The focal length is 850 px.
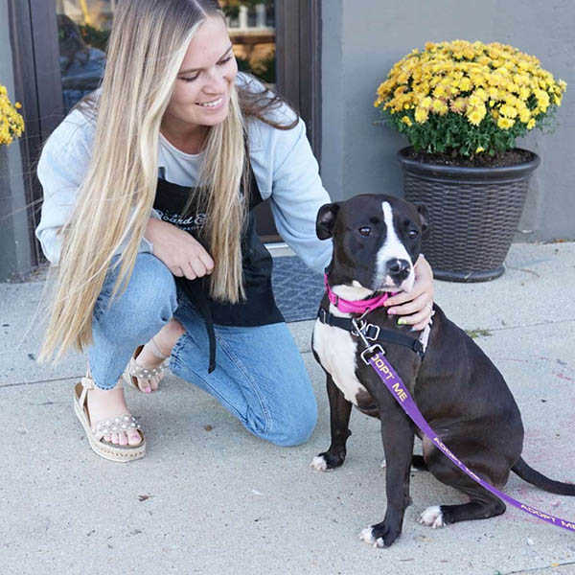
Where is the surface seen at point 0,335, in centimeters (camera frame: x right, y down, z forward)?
(-135, 23, 400)

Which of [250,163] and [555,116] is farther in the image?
[555,116]

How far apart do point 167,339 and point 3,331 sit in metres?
1.16

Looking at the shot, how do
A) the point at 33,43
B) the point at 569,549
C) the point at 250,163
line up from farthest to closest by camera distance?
the point at 33,43 > the point at 250,163 > the point at 569,549

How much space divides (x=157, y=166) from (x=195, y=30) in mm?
437

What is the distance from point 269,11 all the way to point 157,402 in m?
2.66

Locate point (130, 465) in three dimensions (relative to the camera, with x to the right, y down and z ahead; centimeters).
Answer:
(-54, 62, 295)

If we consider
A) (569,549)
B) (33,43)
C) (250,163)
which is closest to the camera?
(569,549)

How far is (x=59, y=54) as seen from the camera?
4.74m

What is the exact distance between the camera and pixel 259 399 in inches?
122

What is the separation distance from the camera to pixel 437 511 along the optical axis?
8.49ft

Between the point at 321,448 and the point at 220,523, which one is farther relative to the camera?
the point at 321,448

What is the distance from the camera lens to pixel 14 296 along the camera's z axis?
4473 mm

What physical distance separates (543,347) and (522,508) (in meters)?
1.64

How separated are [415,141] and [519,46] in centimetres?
107

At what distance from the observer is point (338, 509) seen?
270 cm

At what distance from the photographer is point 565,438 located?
310cm

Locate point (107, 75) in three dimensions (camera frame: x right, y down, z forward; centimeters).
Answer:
(-56, -66, 264)

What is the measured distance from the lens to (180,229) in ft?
9.78

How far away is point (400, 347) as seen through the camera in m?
2.51

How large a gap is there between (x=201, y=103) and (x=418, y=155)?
2345mm

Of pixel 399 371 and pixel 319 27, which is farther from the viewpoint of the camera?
pixel 319 27

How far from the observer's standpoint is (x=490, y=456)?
2576 millimetres
